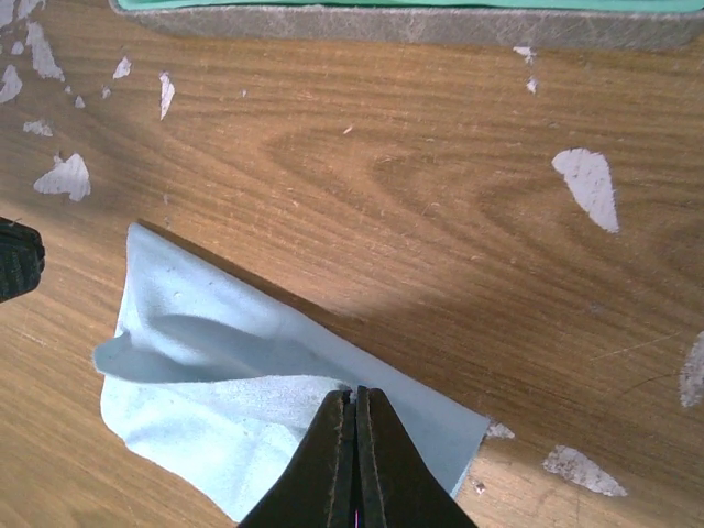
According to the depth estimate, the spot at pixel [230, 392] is 13.5 cm from the camera.
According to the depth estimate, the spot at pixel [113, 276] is 16.3 cm from the camera.
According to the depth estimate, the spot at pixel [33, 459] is 18.8 cm from the camera.
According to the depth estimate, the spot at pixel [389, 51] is 11.8 cm from the camera.
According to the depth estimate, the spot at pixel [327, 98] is 12.6 cm from the camera.
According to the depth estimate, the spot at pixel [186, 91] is 14.6 cm from the camera.
